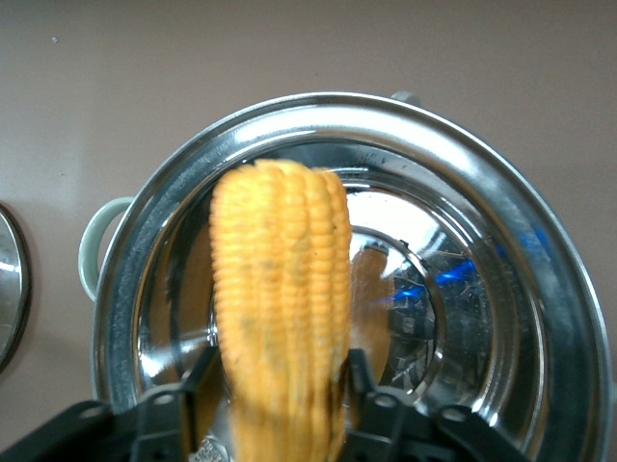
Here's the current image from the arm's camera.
From the TCP, which is closer: the corn located at (280,218) or the pot located at (496,332)?
=> The corn — that one's closer.
